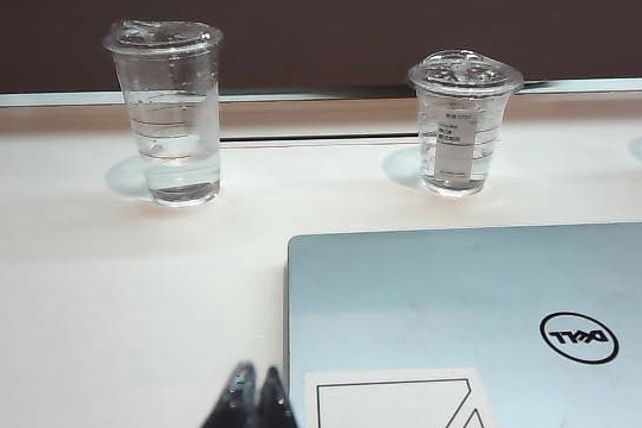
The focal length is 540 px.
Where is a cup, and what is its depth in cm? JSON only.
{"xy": [165, 60], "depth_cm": 41.1}
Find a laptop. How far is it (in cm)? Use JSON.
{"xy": [561, 313], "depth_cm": 32.2}
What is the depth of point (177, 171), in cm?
46.6
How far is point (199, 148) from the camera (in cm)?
46.3
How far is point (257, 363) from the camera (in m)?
0.32
